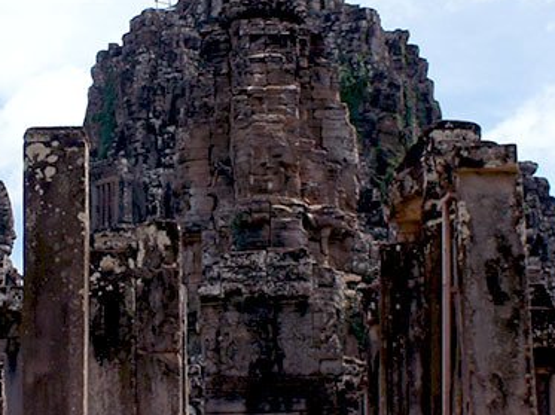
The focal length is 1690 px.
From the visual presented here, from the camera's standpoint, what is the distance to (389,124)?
5496 cm

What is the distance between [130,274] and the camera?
15361 mm

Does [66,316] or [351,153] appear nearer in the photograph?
[66,316]

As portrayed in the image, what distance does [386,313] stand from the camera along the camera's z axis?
52.8 ft

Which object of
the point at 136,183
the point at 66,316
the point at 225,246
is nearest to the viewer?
the point at 66,316

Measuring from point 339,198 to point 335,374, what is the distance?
30.5 ft

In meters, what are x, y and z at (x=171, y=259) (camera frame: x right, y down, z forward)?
(-0.98, 0.48, 15.65)

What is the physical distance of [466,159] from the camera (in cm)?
1405

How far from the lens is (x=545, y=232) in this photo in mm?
63842

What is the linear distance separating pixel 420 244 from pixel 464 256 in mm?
1869

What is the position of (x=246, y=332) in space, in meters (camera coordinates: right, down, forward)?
(-0.68, 2.74, 36.91)

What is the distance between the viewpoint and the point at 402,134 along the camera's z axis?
181ft

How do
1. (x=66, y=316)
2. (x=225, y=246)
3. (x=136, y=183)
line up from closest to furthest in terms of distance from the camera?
(x=66, y=316)
(x=225, y=246)
(x=136, y=183)

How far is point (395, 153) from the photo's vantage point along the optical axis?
54377 millimetres

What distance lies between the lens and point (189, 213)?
1776 inches

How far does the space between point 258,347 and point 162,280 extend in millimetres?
21426

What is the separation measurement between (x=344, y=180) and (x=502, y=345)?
3121 centimetres

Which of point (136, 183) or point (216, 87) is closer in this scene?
point (216, 87)

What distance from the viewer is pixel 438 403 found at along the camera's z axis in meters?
14.8

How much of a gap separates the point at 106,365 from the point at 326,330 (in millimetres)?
22126

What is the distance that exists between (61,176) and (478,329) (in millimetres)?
3683

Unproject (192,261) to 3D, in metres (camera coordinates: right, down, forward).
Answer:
(-2.13, 1.35, 42.38)
